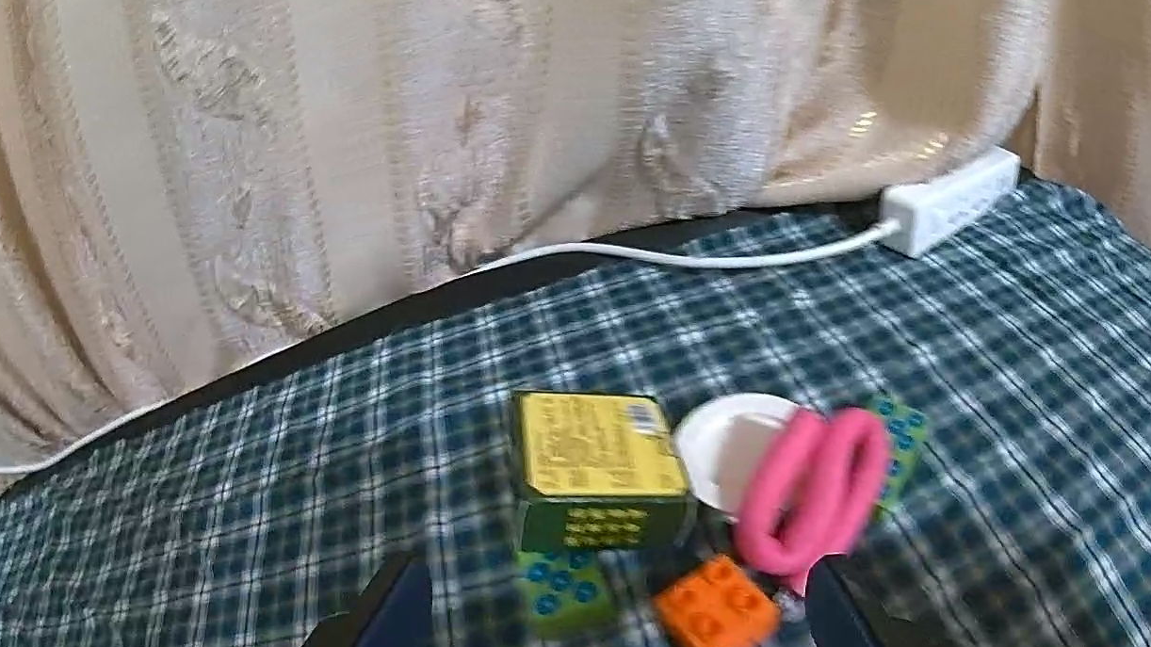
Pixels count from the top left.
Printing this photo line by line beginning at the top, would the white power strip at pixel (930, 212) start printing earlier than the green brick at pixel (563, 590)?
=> yes
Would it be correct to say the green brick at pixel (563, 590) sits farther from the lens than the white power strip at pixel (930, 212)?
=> no
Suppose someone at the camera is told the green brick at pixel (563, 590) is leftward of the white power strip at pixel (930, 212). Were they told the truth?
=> yes
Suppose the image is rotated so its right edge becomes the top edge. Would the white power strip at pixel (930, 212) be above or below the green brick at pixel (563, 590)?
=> above
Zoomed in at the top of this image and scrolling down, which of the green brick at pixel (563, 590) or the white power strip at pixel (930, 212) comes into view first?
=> the white power strip
